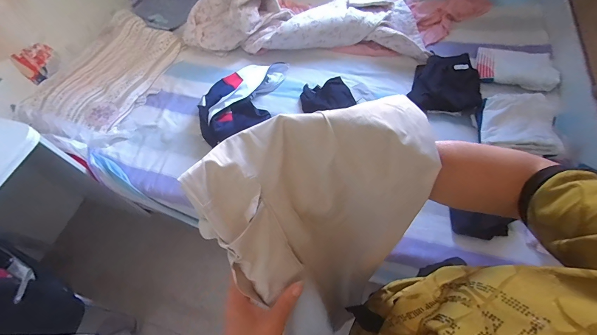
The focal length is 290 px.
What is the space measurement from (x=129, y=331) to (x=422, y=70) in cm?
162.1

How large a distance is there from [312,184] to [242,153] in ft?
0.280

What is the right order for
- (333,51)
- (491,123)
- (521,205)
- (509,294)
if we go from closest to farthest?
1. (509,294)
2. (521,205)
3. (491,123)
4. (333,51)

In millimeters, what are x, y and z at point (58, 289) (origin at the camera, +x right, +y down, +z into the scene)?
(-772, 394, 929)

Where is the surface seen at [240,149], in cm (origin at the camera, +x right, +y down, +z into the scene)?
(-5.7, -1.7, 28.3)

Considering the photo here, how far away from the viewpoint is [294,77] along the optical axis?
4.351 feet

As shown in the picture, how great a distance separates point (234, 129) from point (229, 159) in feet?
2.878

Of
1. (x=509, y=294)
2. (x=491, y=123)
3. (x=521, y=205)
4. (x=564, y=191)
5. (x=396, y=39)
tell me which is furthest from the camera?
(x=396, y=39)

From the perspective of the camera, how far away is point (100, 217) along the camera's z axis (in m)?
1.404

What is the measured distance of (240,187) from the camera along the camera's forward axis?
0.275 m

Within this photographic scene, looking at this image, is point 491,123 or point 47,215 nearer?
point 491,123

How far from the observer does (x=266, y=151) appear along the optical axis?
28.3 cm

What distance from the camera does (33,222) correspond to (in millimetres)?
1220

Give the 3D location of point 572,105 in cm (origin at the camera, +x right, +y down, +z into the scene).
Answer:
(96.0, -21.8, 101.4)

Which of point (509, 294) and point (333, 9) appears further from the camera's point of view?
point (333, 9)

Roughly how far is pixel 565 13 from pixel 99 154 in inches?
77.28

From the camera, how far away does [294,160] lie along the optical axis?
11.89 inches

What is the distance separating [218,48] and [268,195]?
1.341 meters

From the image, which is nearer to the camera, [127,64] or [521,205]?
[521,205]

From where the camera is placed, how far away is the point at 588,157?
34.19 inches

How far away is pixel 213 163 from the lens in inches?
10.61

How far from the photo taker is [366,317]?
0.403 meters

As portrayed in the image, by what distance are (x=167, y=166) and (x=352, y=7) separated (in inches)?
40.90
